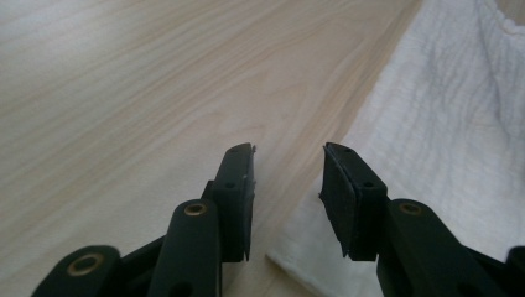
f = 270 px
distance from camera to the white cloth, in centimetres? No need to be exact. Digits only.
17
